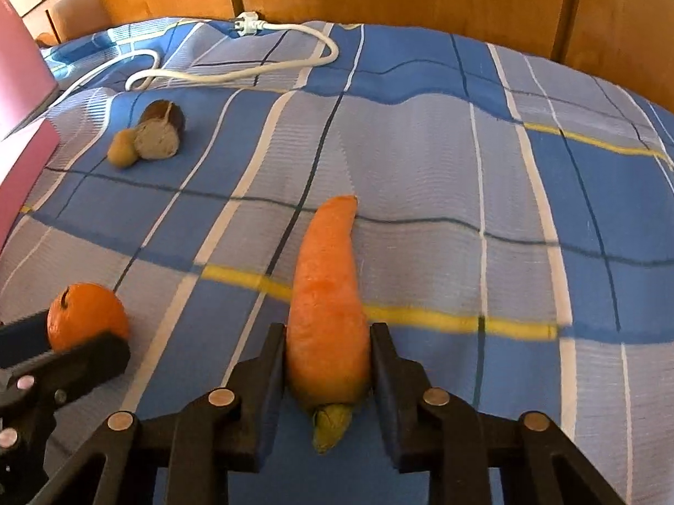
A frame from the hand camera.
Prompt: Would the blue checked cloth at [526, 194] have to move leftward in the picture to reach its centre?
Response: Yes

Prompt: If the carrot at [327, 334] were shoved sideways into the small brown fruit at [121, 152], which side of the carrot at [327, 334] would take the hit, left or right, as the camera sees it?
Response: Left

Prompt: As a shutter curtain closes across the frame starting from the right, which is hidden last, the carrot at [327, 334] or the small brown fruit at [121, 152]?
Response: The small brown fruit

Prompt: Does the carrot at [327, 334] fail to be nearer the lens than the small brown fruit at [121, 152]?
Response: No

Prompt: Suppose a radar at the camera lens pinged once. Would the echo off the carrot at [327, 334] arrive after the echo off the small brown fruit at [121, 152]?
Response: No

